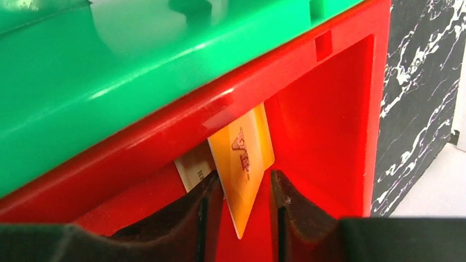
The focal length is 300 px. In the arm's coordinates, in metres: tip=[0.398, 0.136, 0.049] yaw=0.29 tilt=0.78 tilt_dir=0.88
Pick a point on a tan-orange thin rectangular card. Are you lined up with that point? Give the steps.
Tan-orange thin rectangular card: at (246, 154)
Where the gripper would land if lowered vertically: (238, 171)
Error right in the picture ≈ 0.011 m
Error up in the picture ≈ 0.003 m
Picture right, in the arm's axes = (cos(yaw), sin(yaw)) = (cos(0.29), sin(0.29)) = (0.958, 0.286)
Picture up, in the arm's axes = (-sin(yaw), cos(yaw)) = (-0.286, 0.958)
Move = error right × picture right + error up × picture up = 0.011 × (0.958, 0.286) + 0.003 × (-0.286, 0.958) = (0.010, 0.006) m
Goal = tip + move = (0.398, 0.136) + (0.010, 0.006) = (0.408, 0.142) m
Length of the move = √(0.010² + 0.006²) = 0.012 m
Lined up (within 0.02 m)? 0.012 < 0.02, so yes
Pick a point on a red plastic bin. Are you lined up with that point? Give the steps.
Red plastic bin: at (340, 109)
Where the gripper would land if lowered vertically: (238, 171)
Error right in the picture ≈ 0.030 m
Error up in the picture ≈ 0.036 m
Picture right, in the arm's axes = (cos(yaw), sin(yaw)) = (cos(0.29), sin(0.29)) = (0.958, 0.286)
Picture up, in the arm's axes = (-sin(yaw), cos(yaw)) = (-0.286, 0.958)
Move = error right × picture right + error up × picture up = 0.030 × (0.958, 0.286) + 0.036 × (-0.286, 0.958) = (0.018, 0.043) m
Goal = tip + move = (0.398, 0.136) + (0.018, 0.043) = (0.416, 0.179) m
Length of the move = √(0.018² + 0.043²) = 0.047 m
Lined up (within 0.02 m)? 0.047 ≥ 0.02, so no
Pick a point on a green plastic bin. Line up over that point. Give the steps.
Green plastic bin: at (139, 54)
Where the gripper would land if lowered vertically: (238, 171)
Error right in the picture ≈ -0.054 m
Error up in the picture ≈ 0.071 m
Picture right, in the arm's axes = (cos(yaw), sin(yaw)) = (cos(0.29), sin(0.29)) = (0.958, 0.286)
Picture up, in the arm's axes = (-sin(yaw), cos(yaw)) = (-0.286, 0.958)
Move = error right × picture right + error up × picture up = -0.054 × (0.958, 0.286) + 0.071 × (-0.286, 0.958) = (-0.072, 0.053) m
Goal = tip + move = (0.398, 0.136) + (-0.072, 0.053) = (0.326, 0.189) m
Length of the move = √((-0.072)² + 0.053²) = 0.089 m
Already lined up (within 0.02 m)? 0.089 ≥ 0.02, so no
